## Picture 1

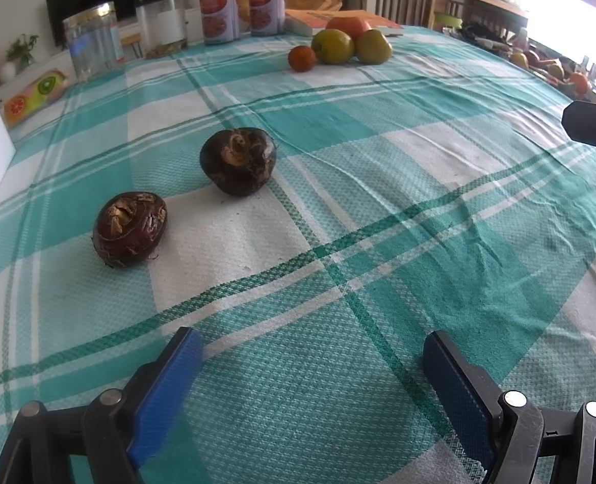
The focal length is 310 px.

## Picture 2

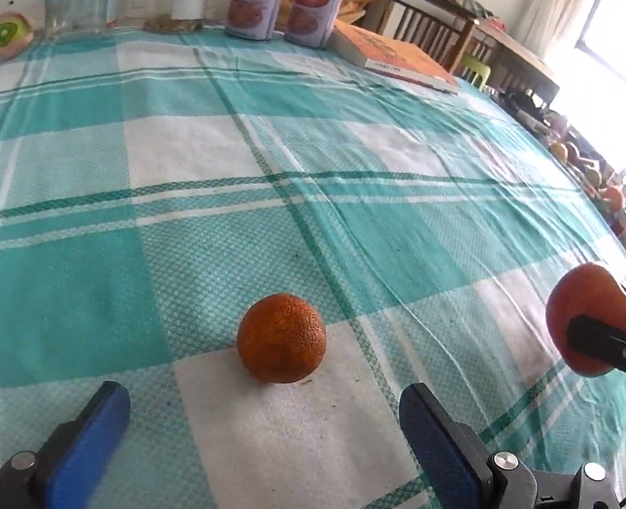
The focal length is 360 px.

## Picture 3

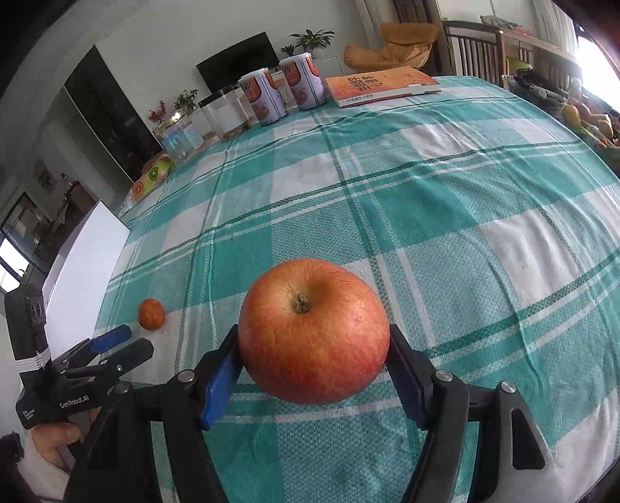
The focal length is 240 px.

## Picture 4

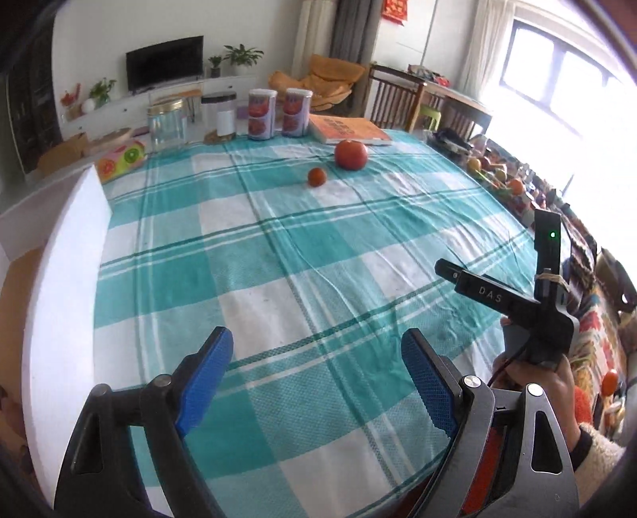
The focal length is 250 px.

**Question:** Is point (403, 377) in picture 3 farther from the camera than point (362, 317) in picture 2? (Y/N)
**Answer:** N.

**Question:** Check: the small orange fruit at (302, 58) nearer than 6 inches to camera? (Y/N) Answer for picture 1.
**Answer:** N.

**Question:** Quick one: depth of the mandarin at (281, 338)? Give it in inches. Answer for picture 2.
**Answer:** 4.4

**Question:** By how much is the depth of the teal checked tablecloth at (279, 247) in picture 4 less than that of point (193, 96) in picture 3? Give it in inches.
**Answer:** 67.6

